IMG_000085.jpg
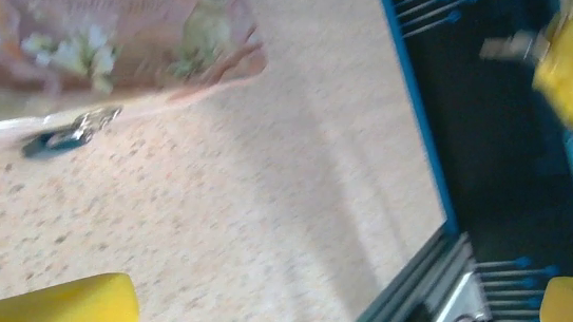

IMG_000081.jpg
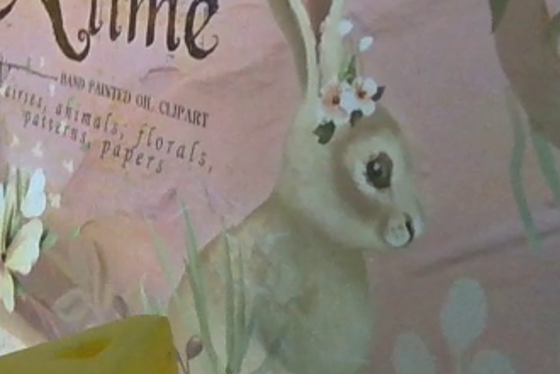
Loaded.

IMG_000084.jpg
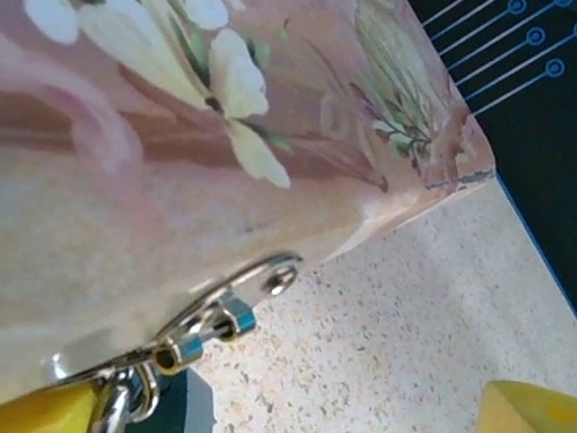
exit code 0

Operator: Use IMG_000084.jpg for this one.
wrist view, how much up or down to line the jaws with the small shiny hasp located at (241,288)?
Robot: Just 24 mm up.
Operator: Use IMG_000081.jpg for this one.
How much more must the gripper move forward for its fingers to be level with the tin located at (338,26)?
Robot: The tin located at (338,26) is 16 mm ahead.
